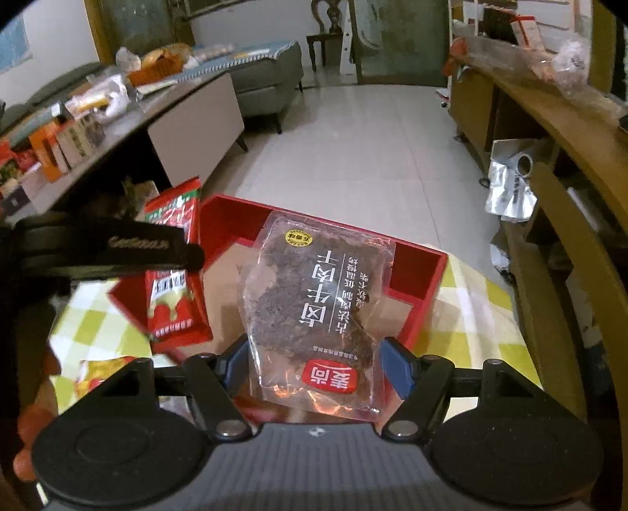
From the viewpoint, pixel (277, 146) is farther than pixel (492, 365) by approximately 1.106 meters.
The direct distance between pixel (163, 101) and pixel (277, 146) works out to 0.583 meters.
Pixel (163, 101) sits 0.681 meters from the camera.
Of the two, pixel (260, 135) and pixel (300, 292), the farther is pixel (260, 135).
